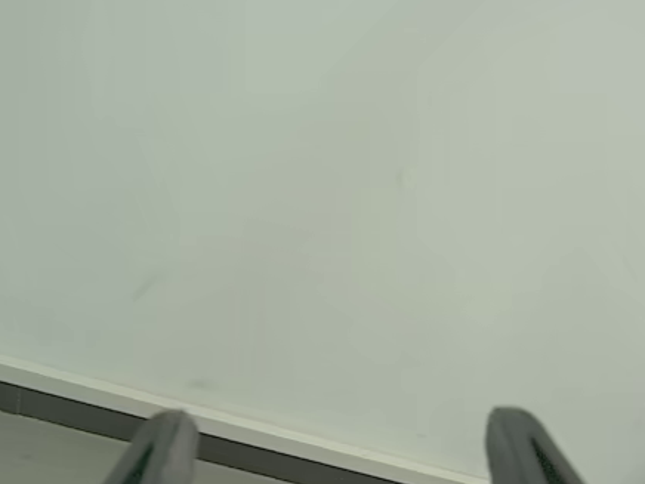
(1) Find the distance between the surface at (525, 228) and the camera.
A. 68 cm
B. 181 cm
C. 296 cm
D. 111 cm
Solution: A
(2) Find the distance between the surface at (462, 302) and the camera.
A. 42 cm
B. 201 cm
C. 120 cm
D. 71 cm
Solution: D
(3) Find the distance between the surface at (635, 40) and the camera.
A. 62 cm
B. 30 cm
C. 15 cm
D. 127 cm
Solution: A
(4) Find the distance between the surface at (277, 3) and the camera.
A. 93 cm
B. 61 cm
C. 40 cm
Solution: B
